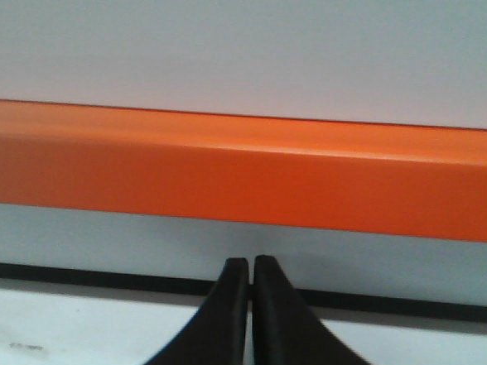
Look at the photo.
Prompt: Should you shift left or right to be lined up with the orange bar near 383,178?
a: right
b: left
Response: a: right

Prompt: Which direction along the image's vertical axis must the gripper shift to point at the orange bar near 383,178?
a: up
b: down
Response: a: up

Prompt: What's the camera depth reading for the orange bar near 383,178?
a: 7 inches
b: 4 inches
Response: b: 4 inches

